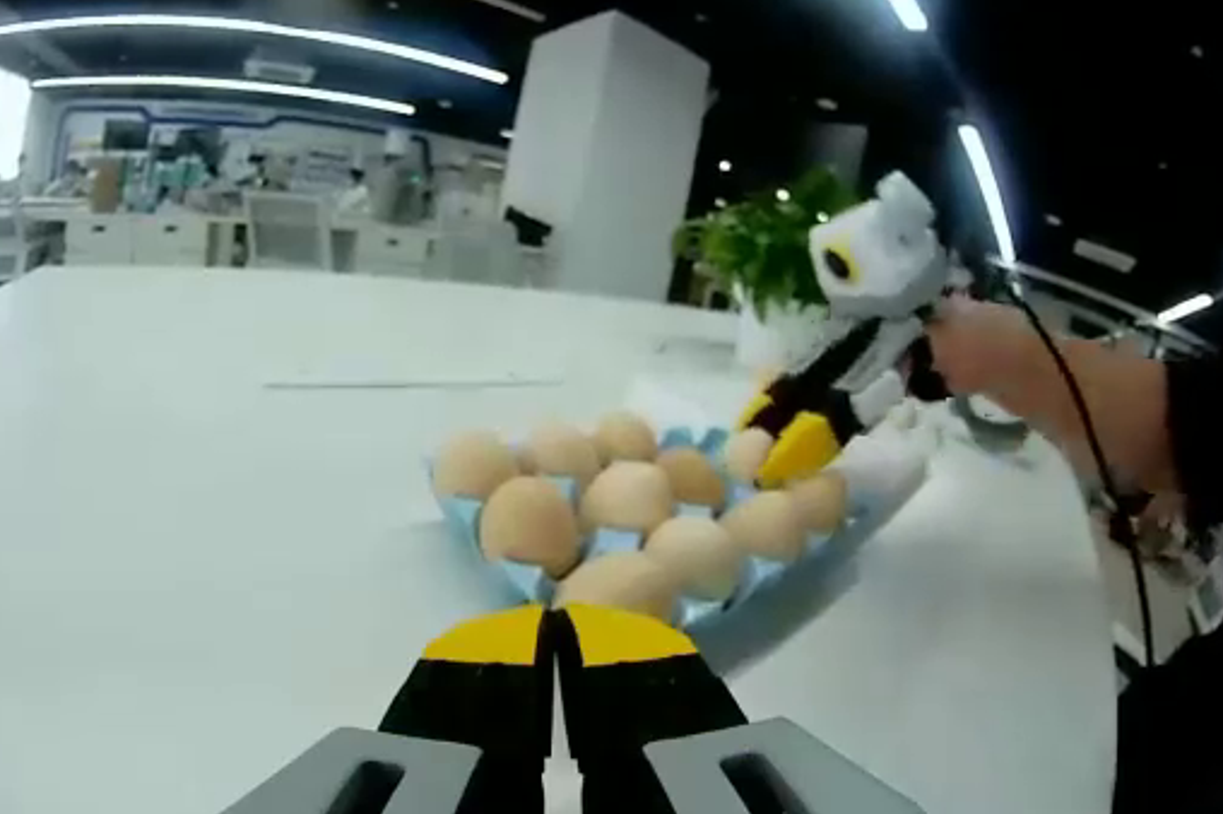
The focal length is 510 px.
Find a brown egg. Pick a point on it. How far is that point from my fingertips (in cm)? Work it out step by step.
Where the fingertips would meet: pixel (536, 564), depth ≈ 12.4 cm
Brown egg: pixel (631, 497), depth ≈ 20.4 cm
Ahead = object depth - fingertip depth = 20.4 - 12.4 = 8.0 cm
Right of the fingertips ≈ 3.8 cm
Down from the fingertips ≈ 0.3 cm
Total distance = √(ahead² + right² + down²) = √(8.0² + 3.8² + 0.3²) = 8.9 cm
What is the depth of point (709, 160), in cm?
362.6
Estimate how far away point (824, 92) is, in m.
3.212
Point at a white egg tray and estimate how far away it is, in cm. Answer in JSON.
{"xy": [872, 516], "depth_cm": 31.7}
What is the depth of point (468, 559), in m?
0.218
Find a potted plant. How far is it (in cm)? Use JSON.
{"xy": [749, 244], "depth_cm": 73.3}
